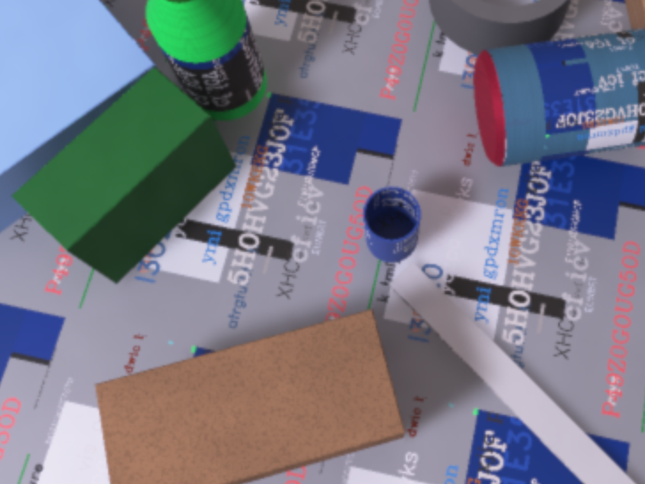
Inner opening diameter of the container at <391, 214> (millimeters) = 31
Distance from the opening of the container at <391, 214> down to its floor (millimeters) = 42
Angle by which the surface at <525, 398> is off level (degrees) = 0
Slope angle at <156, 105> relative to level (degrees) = 0
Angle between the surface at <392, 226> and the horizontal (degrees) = 0
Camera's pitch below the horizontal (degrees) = 74
